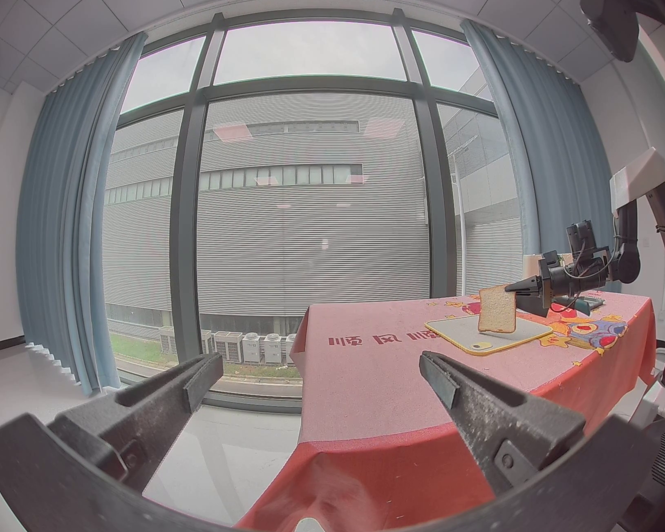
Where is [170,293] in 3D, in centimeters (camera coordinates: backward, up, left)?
(-93.5, -15.9, 85.5)

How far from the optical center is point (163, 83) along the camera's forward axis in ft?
3.019

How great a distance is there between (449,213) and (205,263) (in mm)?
1393

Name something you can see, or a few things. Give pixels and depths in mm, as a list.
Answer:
- bread (497, 308): 378 mm

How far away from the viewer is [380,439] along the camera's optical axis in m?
0.167

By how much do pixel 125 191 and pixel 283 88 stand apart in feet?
4.149

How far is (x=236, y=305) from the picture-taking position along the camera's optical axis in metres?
1.127

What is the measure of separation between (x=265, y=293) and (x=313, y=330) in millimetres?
732

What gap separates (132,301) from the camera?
1015 millimetres

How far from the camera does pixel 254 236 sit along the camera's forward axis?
111.7 cm

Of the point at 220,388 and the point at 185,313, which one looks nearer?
the point at 185,313

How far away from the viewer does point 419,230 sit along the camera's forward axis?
1.190 metres

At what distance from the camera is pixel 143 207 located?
0.991m

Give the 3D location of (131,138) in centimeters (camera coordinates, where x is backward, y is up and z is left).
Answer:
(-94.3, 89.7, 141.2)

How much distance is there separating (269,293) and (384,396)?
991mm

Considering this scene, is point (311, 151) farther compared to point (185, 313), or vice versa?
point (311, 151)

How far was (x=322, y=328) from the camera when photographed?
49.2 cm
